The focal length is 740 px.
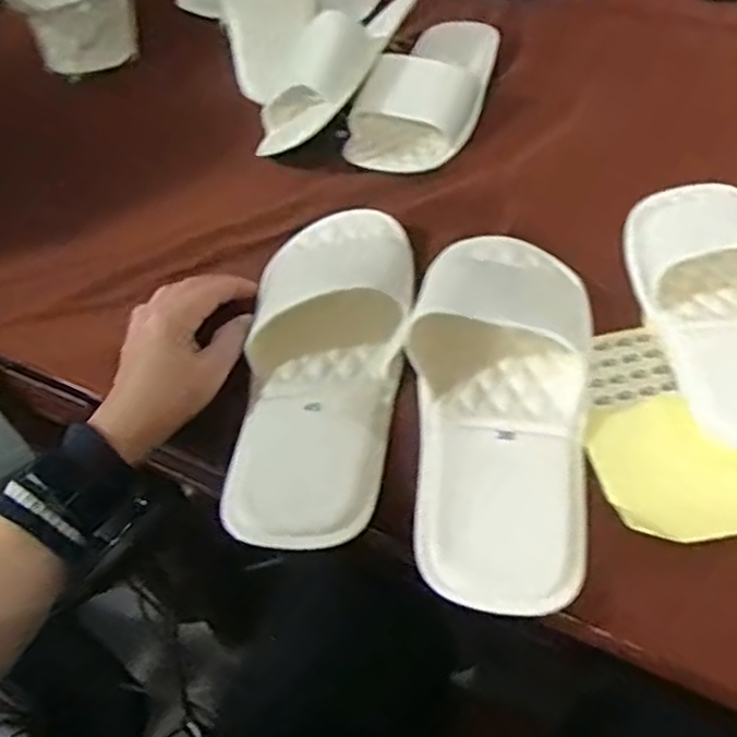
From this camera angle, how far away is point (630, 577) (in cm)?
41.8

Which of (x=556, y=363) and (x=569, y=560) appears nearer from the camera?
(x=569, y=560)

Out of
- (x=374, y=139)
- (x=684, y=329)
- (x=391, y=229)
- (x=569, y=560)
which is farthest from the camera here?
(x=374, y=139)

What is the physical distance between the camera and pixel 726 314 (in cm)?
48.5

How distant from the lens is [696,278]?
1.667 feet

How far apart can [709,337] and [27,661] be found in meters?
0.655

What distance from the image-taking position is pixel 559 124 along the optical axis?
0.667 meters

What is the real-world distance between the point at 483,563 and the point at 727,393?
7.42 inches

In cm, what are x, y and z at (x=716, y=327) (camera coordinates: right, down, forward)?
(22.4, -2.6, 47.8)

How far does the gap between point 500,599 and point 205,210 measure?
17.72 inches

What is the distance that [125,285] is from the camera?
59.6 centimetres

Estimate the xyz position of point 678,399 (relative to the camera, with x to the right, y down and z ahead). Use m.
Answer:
(0.191, 0.019, 0.457)

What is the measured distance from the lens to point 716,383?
1.496ft

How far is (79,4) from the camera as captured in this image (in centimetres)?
74.0

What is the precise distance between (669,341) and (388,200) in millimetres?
259

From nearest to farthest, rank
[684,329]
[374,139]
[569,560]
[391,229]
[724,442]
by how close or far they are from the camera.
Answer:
[569,560] < [724,442] < [684,329] < [391,229] < [374,139]

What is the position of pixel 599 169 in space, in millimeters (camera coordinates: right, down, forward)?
(201, -174, 650)

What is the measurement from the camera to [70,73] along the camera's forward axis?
82.2cm

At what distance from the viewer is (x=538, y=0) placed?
0.779 meters

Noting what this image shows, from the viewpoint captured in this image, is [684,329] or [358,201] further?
[358,201]

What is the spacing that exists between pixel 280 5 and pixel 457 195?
0.255m

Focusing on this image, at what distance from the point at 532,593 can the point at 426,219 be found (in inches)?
12.53

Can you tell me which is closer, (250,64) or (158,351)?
(158,351)
